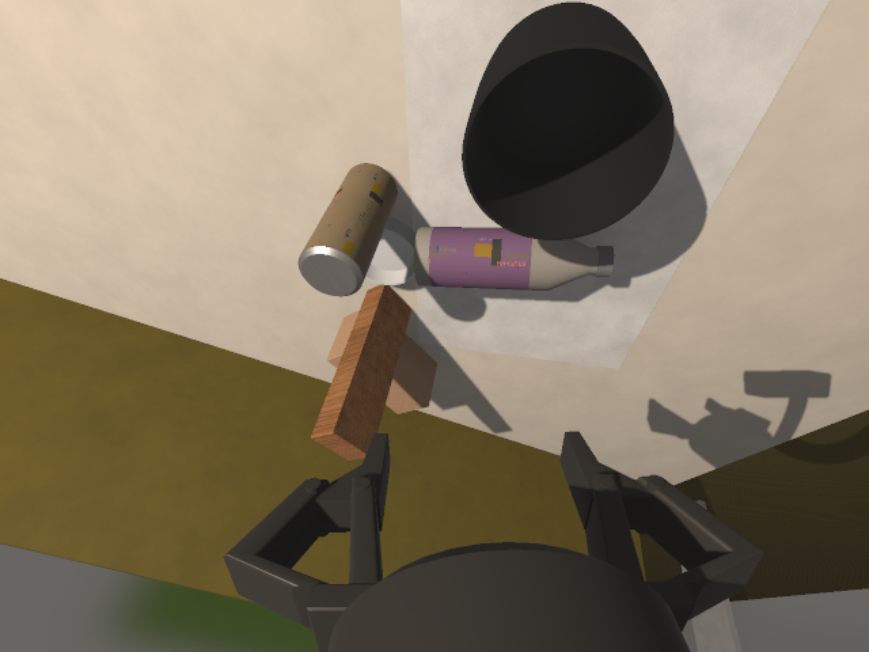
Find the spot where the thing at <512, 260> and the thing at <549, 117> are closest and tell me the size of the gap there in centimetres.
5.1 cm.
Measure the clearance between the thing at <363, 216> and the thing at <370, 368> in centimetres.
10.3 cm.
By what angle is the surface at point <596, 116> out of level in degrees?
0 deg.
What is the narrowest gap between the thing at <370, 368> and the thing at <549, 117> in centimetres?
21.4 cm.
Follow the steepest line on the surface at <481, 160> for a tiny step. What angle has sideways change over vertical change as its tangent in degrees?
1 deg.
